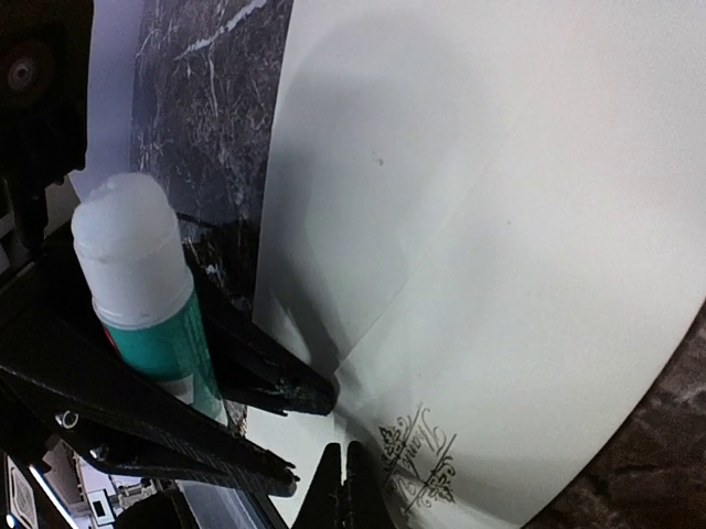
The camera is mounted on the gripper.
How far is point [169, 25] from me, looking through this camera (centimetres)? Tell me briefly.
Looking through the camera, point [169, 25] is about 22.5 centimetres away.
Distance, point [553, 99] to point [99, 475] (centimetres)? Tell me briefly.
Taking depth into account, point [553, 99] and point [99, 475] are 387.1 centimetres apart.
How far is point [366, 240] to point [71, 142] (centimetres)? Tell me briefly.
The 3D distance between point [366, 240] and point [71, 142] comes to 7.5 centimetres.
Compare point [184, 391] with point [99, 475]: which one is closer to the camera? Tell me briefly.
Comparing how far point [184, 391] and point [99, 475] are from the camera, the nearer is point [184, 391].
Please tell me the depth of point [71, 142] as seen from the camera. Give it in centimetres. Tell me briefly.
From the lens, point [71, 142] is about 7.1 centimetres away.
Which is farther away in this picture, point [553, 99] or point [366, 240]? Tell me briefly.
Checking point [553, 99] against point [366, 240], the farther from the camera turns out to be point [366, 240].
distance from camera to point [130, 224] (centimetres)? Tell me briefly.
The estimated depth of point [130, 224] from the camera is 5.7 centimetres.
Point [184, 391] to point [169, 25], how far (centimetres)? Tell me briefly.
Measured in 3D, the distance from point [184, 391] to point [169, 25] is 27.1 centimetres.
